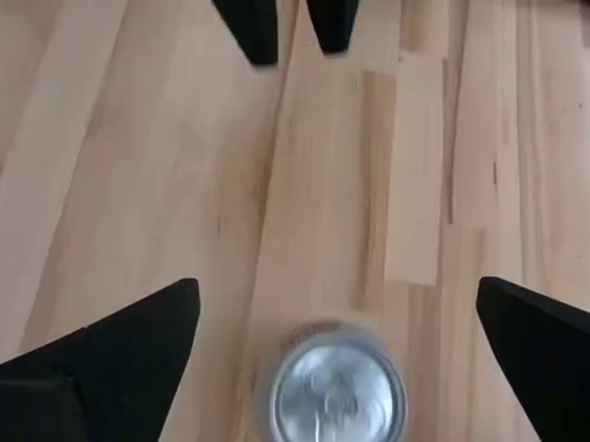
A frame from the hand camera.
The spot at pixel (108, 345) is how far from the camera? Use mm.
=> Depth: 68 mm.
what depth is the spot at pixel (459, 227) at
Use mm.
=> 310 mm from the camera.
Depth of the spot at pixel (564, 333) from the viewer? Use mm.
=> 74 mm, roughly.
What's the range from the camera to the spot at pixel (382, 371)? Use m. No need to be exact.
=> I'd estimate 0.27 m.
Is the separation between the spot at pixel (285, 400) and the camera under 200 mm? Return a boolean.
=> False
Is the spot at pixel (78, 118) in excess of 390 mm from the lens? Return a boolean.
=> False
